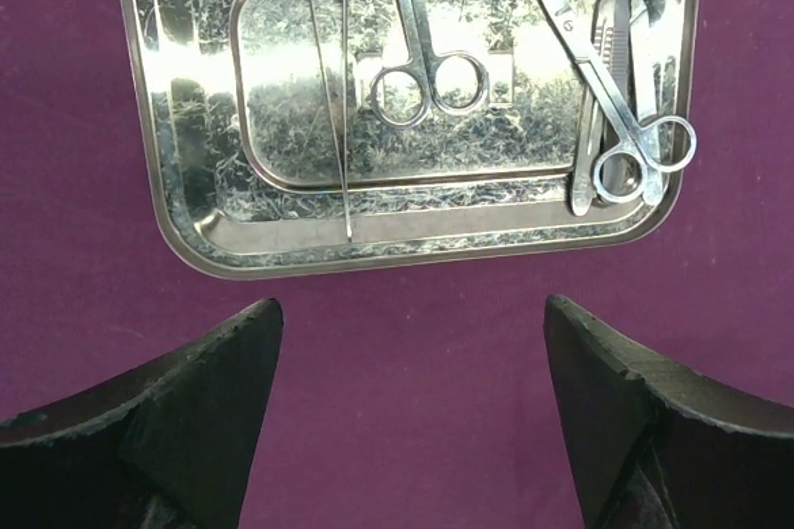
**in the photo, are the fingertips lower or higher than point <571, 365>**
higher

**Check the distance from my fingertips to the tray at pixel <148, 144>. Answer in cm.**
14.6 cm

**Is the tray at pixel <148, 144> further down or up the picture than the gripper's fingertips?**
up

